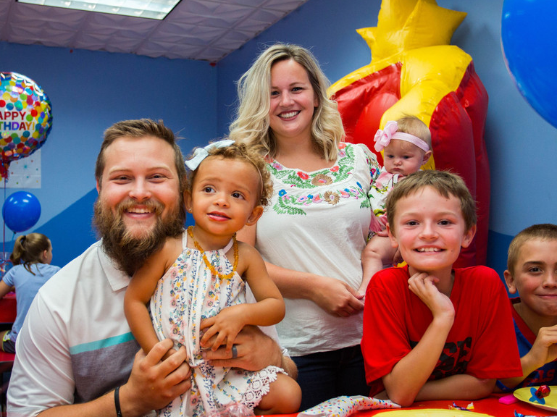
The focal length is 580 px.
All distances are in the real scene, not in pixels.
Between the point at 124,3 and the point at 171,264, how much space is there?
4.79 meters

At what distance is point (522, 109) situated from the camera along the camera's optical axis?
139 inches

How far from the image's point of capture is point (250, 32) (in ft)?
21.6

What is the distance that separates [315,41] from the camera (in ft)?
18.4

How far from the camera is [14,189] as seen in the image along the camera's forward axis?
659cm

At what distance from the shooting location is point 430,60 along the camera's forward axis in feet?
11.1

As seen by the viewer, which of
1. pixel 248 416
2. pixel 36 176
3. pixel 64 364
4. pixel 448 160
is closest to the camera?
pixel 248 416

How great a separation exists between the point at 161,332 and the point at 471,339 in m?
0.80

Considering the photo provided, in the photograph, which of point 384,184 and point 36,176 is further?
point 36,176

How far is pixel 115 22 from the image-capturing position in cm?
609

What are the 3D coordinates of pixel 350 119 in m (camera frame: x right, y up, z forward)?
(0.44, 0.55, 3.62)

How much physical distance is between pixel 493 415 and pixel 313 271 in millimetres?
791

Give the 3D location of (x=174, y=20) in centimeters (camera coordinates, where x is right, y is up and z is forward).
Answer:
(-109, 197, 607)

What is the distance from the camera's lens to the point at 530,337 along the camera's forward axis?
1819 millimetres

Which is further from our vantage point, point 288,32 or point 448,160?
point 288,32

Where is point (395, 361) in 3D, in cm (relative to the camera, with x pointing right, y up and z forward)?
(29, -38, 147)

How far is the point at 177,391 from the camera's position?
52.6 inches

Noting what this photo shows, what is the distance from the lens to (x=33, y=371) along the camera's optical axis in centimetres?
136

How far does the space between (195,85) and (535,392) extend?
6733mm

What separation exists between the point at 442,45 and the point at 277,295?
2448 millimetres

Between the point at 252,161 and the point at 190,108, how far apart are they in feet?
20.2

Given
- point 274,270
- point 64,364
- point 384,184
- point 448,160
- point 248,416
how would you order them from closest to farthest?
point 248,416 < point 64,364 < point 274,270 < point 384,184 < point 448,160
